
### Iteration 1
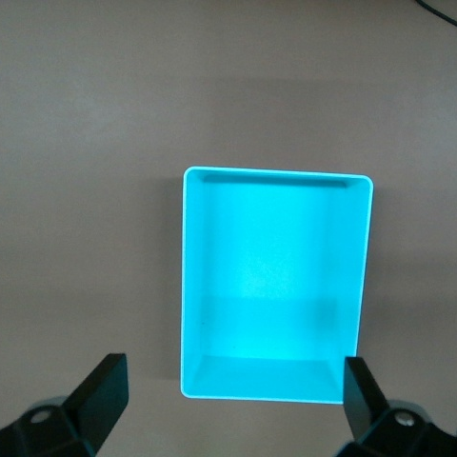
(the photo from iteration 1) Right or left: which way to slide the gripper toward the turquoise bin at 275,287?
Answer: right

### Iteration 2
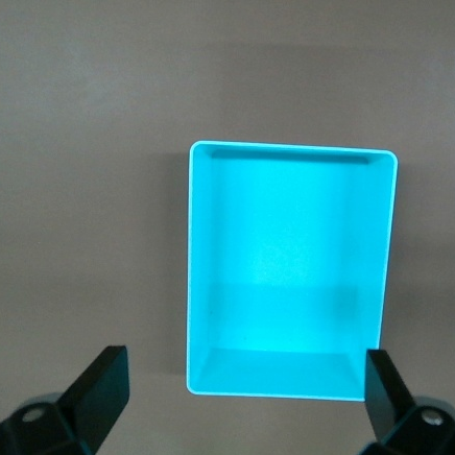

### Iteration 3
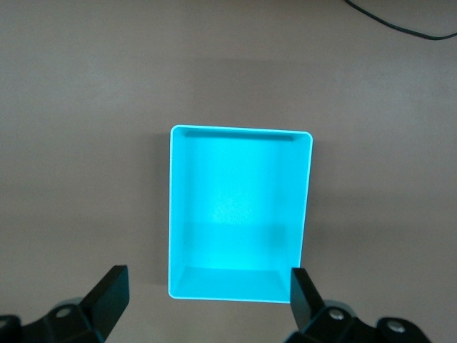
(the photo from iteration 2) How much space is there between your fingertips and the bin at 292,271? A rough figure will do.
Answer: ~15 inches
